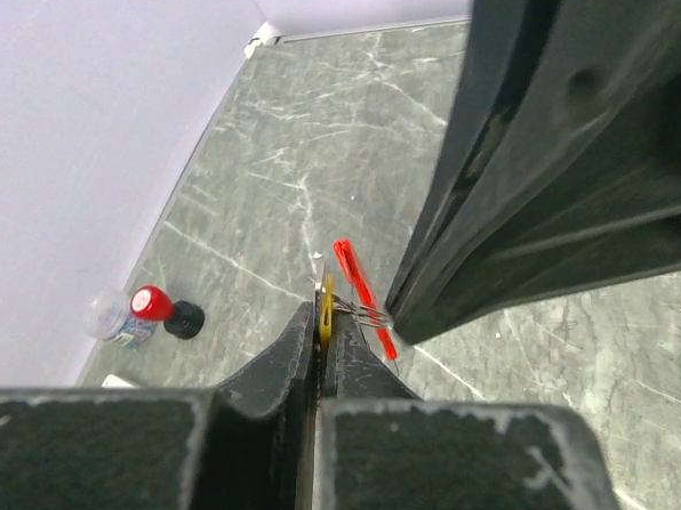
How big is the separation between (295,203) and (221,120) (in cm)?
22.9

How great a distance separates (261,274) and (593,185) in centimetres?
43.0

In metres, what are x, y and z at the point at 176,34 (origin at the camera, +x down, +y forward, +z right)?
(-0.302, 0.617, -0.225)

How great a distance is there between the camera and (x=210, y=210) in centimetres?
58.4

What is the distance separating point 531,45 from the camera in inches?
3.21

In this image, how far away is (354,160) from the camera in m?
0.525

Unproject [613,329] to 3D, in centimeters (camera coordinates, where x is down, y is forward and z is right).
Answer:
(5.8, 33.9, 21.1)

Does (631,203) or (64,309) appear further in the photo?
(64,309)

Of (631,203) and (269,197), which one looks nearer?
(631,203)

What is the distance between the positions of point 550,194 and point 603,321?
300mm

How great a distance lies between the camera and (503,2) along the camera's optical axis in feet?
0.273

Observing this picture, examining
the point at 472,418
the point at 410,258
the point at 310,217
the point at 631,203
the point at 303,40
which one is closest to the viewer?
the point at 472,418

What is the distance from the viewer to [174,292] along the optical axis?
0.543 metres

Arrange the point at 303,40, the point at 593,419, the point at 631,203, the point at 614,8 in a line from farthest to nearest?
1. the point at 303,40
2. the point at 593,419
3. the point at 631,203
4. the point at 614,8

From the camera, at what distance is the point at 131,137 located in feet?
1.929

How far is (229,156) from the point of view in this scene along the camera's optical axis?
24.39 inches

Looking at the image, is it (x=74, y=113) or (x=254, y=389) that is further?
(x=74, y=113)

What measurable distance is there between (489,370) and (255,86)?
52.6cm

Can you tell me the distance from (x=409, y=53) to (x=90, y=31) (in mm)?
379

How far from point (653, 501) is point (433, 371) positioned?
6.66 inches

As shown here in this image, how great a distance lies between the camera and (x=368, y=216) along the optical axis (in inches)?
18.94

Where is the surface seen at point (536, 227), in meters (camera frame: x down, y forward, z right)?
(-0.006, 0.105, 0.047)

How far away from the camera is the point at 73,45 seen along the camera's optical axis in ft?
1.655
